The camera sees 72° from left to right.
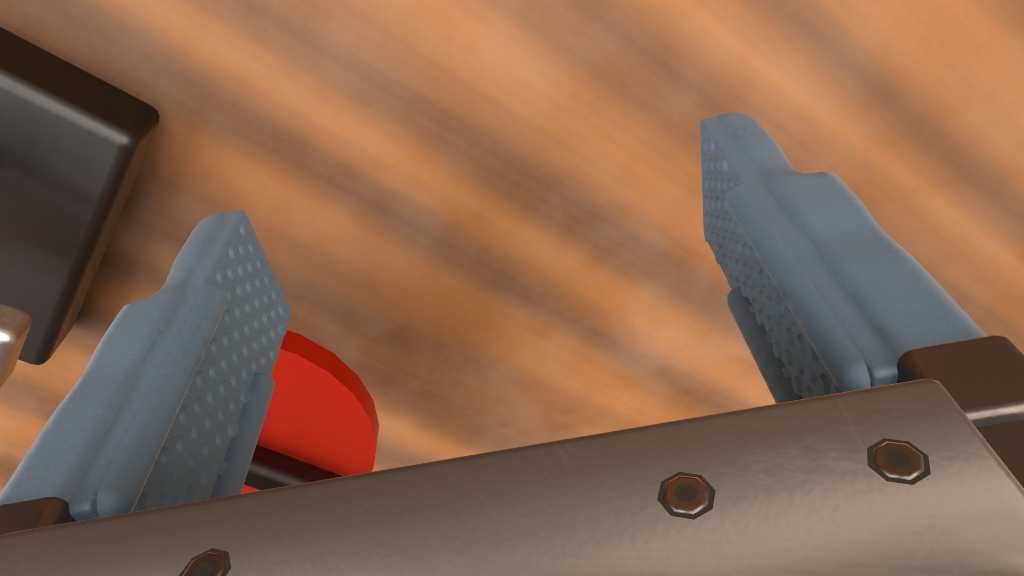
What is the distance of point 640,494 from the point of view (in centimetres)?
6.1

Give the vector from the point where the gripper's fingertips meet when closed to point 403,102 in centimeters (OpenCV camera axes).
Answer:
(-2.7, -4.3, 6.6)

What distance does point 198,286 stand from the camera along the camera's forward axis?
0.125 m

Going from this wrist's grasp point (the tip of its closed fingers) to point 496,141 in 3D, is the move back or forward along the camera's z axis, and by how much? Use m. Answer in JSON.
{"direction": "forward", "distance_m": 0.076}

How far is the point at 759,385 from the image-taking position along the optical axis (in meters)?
0.298

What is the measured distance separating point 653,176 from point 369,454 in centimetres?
12.8

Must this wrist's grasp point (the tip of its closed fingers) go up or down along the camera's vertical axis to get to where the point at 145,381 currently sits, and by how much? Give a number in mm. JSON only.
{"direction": "down", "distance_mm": 28}

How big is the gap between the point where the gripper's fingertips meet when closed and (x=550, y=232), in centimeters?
9.9

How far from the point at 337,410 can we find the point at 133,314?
86mm

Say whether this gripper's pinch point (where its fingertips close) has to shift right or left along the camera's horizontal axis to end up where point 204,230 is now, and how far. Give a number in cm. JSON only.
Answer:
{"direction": "left", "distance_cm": 5.5}

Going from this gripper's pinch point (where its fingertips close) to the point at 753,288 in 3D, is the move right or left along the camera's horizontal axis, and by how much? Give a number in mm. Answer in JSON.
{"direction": "right", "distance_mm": 49}

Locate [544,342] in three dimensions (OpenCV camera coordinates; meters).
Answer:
(0.013, 0.021, 0.278)

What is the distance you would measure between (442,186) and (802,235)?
0.493 feet

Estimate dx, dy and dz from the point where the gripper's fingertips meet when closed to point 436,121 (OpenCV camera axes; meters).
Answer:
(-0.017, -0.038, 0.071)

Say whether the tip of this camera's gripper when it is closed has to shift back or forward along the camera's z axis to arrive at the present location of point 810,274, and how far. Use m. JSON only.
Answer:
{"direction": "back", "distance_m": 0.056}

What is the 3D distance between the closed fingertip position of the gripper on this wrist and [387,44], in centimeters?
8.6

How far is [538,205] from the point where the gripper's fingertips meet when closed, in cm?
9.2

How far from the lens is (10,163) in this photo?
19.7cm

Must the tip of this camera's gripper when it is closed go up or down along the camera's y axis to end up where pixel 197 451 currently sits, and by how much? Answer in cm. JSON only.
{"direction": "down", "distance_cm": 4.0}

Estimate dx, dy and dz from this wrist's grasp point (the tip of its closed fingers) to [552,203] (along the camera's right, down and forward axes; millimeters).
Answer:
(21, -15, 90)
